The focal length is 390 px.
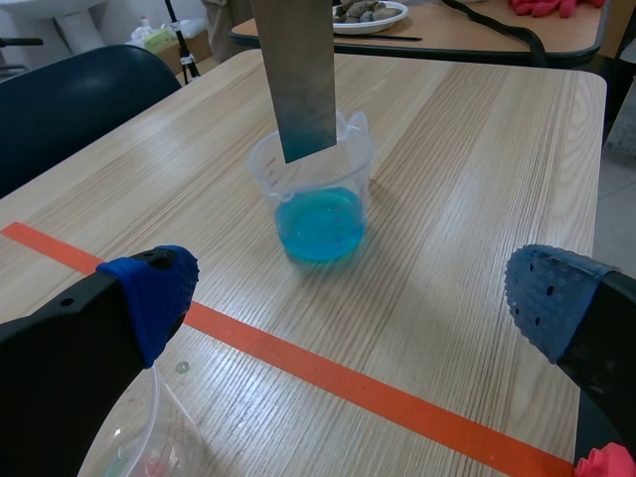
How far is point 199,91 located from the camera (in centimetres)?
62.3

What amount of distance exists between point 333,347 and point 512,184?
23.8 cm

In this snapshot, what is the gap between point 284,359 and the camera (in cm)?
26.6

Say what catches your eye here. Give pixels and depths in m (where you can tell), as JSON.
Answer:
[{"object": "strip", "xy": [298, 80], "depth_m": 0.230}, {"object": "blue beaker", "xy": [315, 198]}]

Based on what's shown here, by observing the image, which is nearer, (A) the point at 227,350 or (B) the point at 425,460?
(B) the point at 425,460

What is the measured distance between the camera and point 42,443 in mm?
64

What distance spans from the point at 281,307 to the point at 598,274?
24.1 cm

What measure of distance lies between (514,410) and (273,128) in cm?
41.1

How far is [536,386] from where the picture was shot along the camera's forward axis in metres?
0.233

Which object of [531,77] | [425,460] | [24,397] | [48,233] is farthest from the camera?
[531,77]

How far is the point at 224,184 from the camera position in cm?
42.7

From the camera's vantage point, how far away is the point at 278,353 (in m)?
0.270

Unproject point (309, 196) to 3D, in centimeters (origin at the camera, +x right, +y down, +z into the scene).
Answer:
(-0.8, -3.5, 27.1)

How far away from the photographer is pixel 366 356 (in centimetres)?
26.2

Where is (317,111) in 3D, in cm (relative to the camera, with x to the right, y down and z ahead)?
(-0.2, -8.8, 25.4)

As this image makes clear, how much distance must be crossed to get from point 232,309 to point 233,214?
119mm

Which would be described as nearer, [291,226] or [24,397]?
[24,397]

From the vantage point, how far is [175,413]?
190 millimetres
